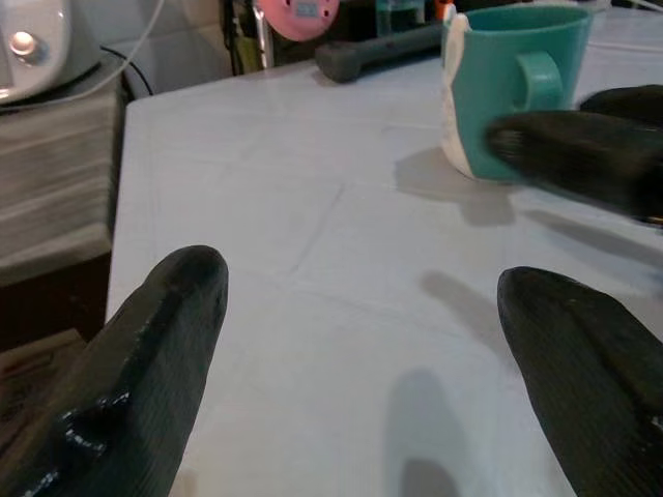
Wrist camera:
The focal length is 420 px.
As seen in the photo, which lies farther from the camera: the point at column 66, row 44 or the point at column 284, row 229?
The point at column 66, row 44
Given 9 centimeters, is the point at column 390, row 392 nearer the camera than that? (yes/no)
No
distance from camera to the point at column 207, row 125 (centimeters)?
About 43.8 centimeters
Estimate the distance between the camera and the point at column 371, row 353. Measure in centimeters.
About 17.9 centimeters
